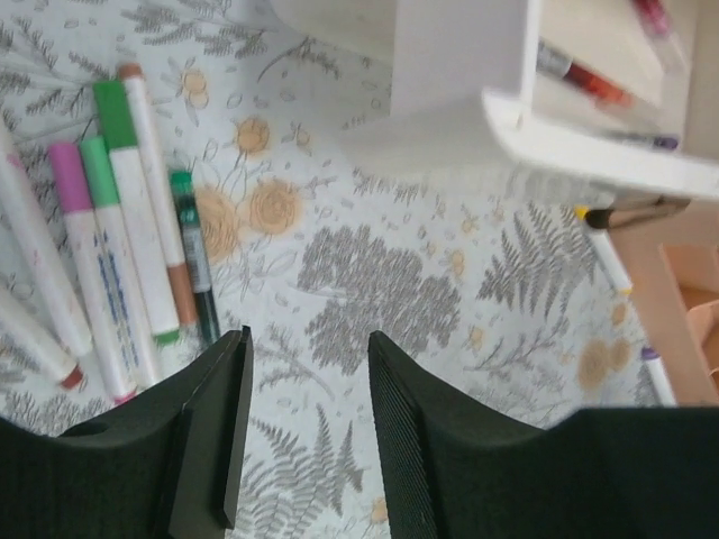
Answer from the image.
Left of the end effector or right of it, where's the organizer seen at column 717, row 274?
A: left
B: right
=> B
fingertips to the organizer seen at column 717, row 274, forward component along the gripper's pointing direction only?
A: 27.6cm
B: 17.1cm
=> B
